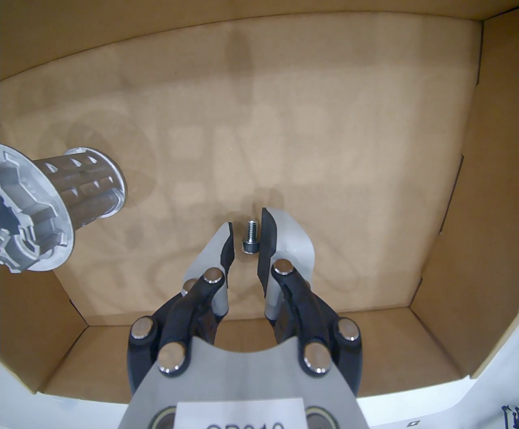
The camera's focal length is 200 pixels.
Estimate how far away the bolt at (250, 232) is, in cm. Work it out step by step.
Physical size ≈ 2.2 cm
Endpoints: (250, 219), (250, 254)
Size in pixels = 254 - 219 = 35 px
Depth = focal length * physical size / size in pixels = 200 * 2.2 / 35 = 12.6 cm
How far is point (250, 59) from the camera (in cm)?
9.7
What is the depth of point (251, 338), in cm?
15.9
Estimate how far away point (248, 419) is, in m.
0.044
